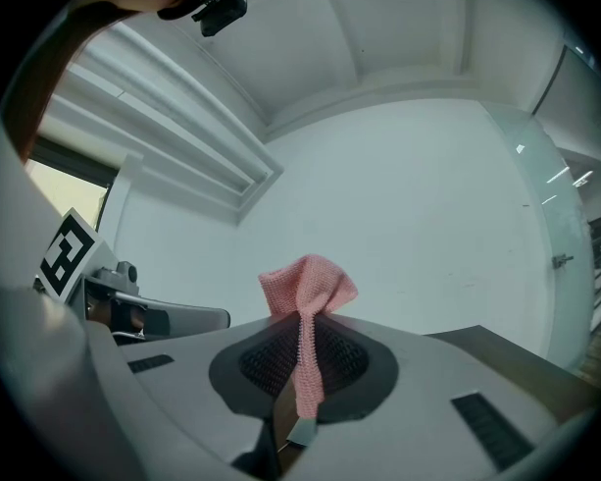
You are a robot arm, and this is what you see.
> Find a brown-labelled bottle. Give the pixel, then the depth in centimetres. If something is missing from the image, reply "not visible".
not visible
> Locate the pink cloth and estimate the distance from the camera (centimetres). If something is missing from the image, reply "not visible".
x=305, y=308, 10.4 centimeters
